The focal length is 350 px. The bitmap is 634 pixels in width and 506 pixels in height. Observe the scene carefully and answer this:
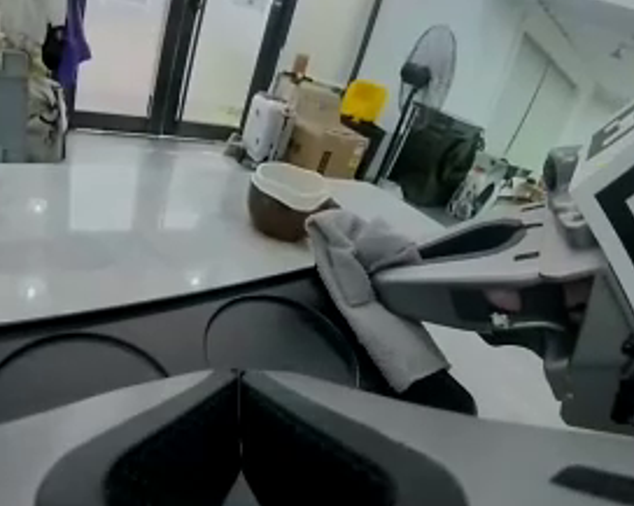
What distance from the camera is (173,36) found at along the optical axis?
207.6 centimetres

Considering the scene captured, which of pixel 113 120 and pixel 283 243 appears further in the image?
pixel 113 120

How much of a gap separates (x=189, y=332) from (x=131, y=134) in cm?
273.8

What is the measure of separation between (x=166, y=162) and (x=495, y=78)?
388.2cm

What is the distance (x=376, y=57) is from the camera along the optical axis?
2990 mm

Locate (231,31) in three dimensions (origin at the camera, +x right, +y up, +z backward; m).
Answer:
(-0.591, 1.680, -2.297)

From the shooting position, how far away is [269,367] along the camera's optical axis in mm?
173

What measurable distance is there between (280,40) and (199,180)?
2609mm

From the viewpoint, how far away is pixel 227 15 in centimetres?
220.1

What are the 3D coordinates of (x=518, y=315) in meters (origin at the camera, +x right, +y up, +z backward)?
(0.096, -0.031, -0.165)

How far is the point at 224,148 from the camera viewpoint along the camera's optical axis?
2716 millimetres

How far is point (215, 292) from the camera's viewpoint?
195 millimetres

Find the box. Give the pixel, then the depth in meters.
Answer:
[78, 362], 0.128 meters

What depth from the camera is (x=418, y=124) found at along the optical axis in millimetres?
3005

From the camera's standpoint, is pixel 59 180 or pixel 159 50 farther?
pixel 159 50

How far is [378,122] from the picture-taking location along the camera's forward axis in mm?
3171

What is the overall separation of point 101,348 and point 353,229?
0.158m

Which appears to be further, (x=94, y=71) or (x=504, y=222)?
(x=94, y=71)
